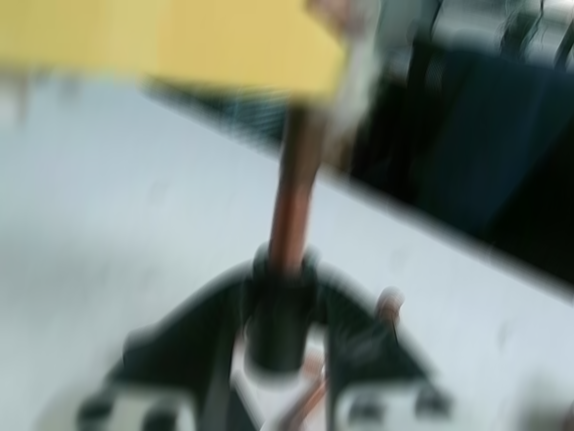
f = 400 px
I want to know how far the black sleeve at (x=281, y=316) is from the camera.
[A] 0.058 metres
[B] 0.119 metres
B
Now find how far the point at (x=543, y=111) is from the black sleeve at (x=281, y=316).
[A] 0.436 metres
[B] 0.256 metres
A
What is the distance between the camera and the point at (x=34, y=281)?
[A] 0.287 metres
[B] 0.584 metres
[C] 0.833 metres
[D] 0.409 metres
A
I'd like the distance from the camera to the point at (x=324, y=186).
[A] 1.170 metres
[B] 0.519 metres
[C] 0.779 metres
B
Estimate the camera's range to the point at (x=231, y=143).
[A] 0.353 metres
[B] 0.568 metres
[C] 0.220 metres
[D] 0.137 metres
B
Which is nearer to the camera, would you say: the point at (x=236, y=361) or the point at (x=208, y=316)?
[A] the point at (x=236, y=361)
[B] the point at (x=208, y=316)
B
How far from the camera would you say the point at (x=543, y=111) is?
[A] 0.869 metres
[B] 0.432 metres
B
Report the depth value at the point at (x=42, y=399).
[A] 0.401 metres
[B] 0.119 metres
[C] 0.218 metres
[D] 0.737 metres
C
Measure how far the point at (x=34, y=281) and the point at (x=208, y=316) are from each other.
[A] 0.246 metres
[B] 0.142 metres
A
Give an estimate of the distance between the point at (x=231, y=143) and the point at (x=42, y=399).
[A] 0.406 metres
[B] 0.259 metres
A
